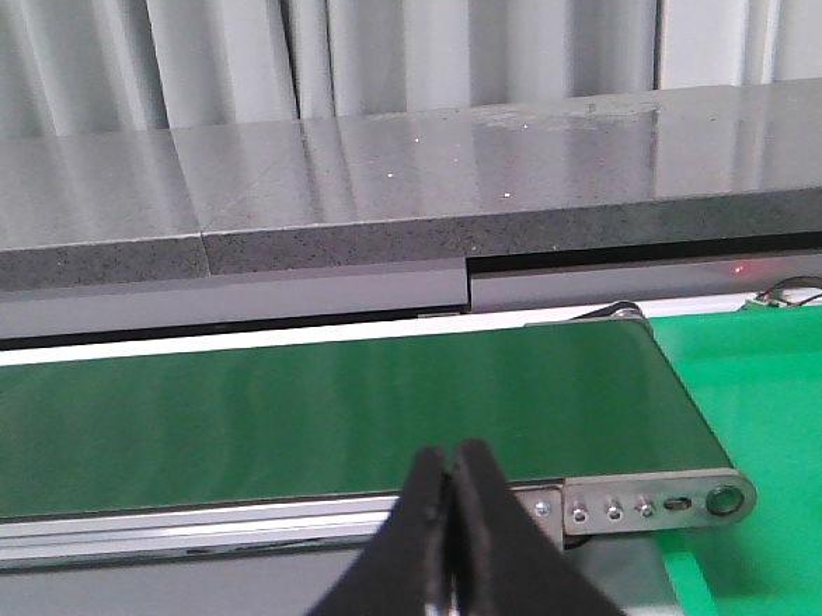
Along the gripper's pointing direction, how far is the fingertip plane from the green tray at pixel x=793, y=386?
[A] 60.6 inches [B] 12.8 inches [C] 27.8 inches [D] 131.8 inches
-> [B]
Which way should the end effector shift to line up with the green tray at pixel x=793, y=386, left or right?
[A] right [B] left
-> [A]
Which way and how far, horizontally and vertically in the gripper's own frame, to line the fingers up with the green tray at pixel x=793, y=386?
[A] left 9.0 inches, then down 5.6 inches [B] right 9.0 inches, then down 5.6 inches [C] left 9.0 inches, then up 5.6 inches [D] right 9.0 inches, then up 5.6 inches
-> [B]
